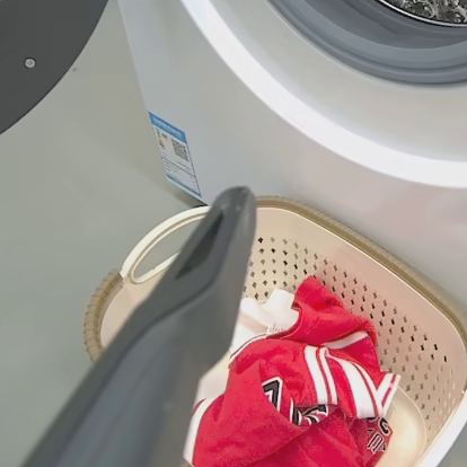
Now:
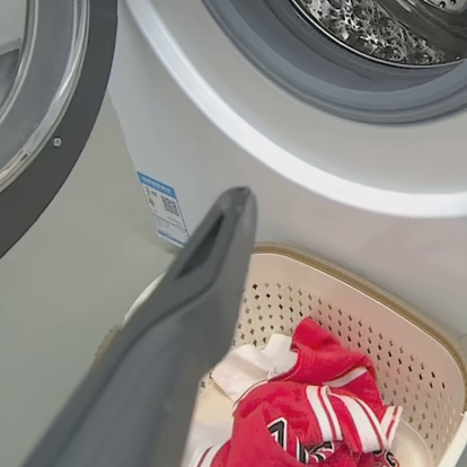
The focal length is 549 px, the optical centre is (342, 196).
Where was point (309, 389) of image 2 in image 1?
[308, 350]
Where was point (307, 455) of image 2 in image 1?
[300, 416]
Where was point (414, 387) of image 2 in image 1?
[415, 357]
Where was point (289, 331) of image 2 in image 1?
[292, 288]
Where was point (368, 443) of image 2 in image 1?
[363, 409]
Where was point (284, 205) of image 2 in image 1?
[295, 158]
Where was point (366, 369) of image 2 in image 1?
[366, 333]
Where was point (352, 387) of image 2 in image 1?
[351, 351]
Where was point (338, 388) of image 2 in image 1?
[337, 351]
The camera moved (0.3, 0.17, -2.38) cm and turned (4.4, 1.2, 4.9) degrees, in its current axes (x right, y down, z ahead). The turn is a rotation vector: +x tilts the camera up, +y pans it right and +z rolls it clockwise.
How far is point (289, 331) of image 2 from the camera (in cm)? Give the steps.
Same point in image 1: (292, 288)
Lens distortion: small
Without the rotation = (292, 288) rotated by (-4.4, -1.2, -4.9) degrees = (289, 337)
Shift in y = 337 − 331 = 6 px, too small to triangulate
Depth by eye ≈ 60.2 cm
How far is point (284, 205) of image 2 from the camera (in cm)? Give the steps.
Same point in image 1: (295, 158)
Lens distortion: small
Without the rotation = (295, 158) rotated by (-4.4, -1.2, -4.9) degrees = (282, 205)
Shift in x = 282 − 284 = -2 px, too small to triangulate
Depth by eye ≈ 53.6 cm
